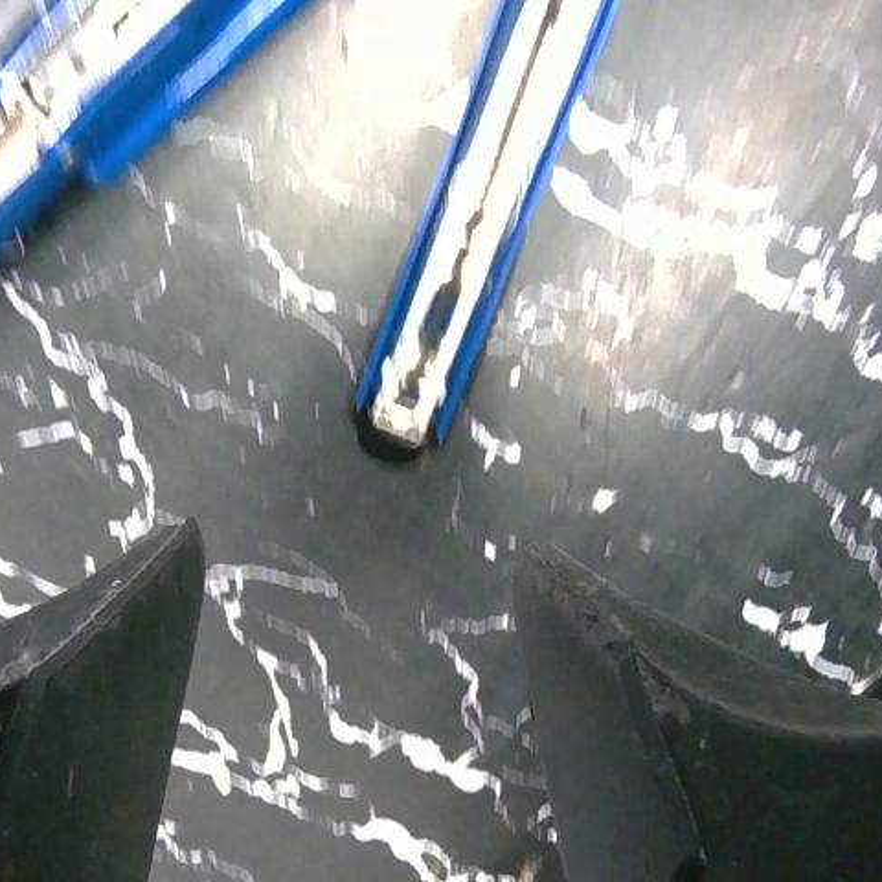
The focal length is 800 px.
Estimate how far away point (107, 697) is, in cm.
9.7
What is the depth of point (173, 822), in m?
0.26
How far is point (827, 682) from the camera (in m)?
0.23
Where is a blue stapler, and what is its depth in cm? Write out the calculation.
Position in the image: (559, 50)
Edges: (428, 199), (522, 237)
Size in the image = sqrt((522 - 428)^2 + (237 - 199)^2) = 101 px
Physical size ≈ 2.5 cm
Depth = focal length * physical size / size in the image = 800 * 2.5 / 101 = 19.8 cm
